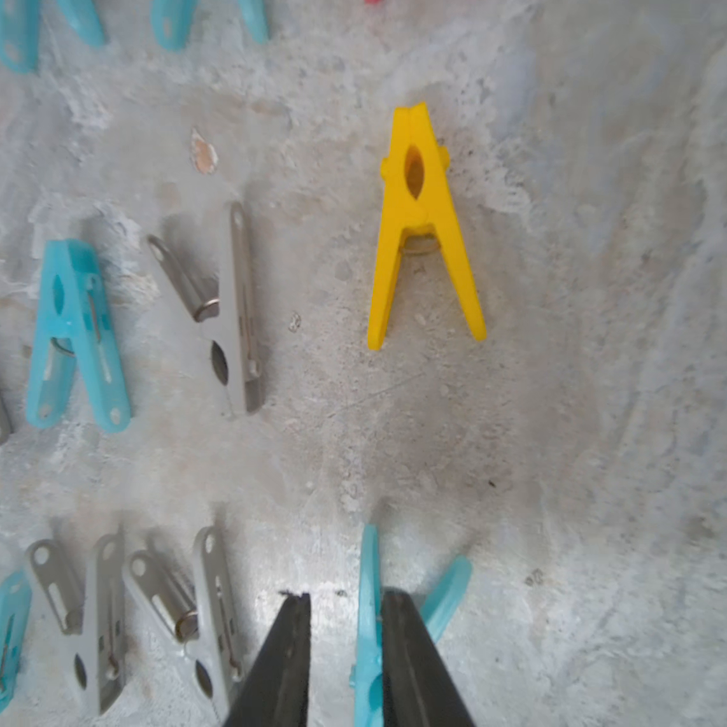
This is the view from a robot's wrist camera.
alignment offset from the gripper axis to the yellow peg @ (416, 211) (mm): 16 to the right; 72 up
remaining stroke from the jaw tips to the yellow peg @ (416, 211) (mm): 47
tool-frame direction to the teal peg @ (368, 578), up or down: down
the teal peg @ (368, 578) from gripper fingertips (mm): 32
